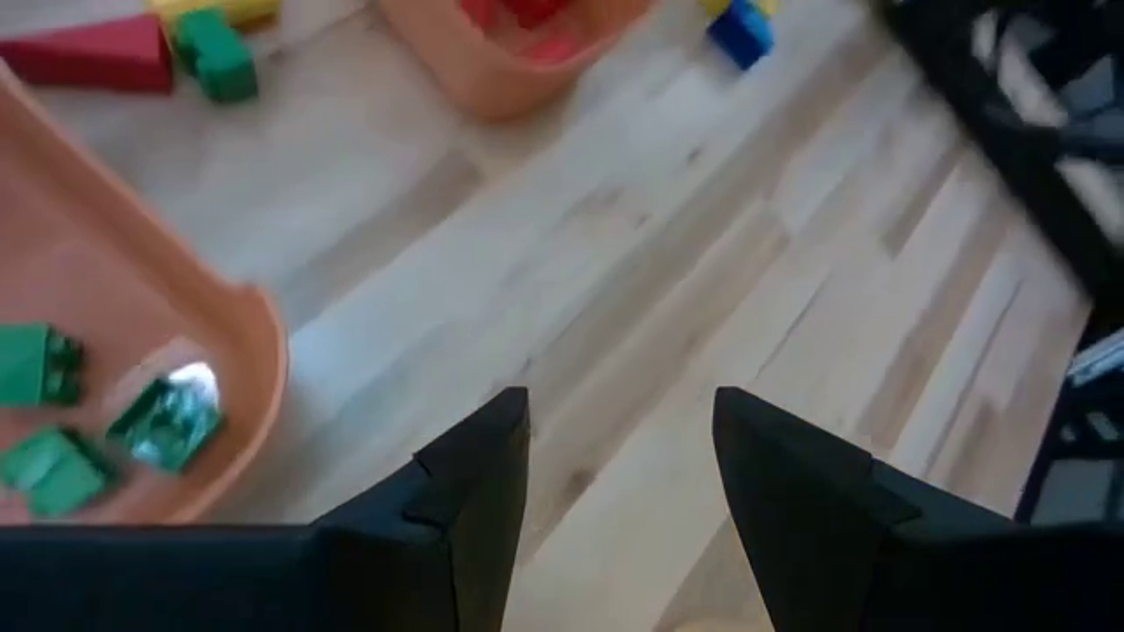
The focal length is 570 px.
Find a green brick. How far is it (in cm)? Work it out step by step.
Location: (41, 353)
Opposite edges: (42, 323), (42, 404)
Size in the image = 404 - 323 = 81 px
Physical size ≈ 3.2 cm
Depth = focal length · physical size / size in the image = 570 · 3.2 / 81 = 22.5 cm
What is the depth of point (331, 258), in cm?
30.7
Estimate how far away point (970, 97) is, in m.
0.579
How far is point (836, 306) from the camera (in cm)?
45.8
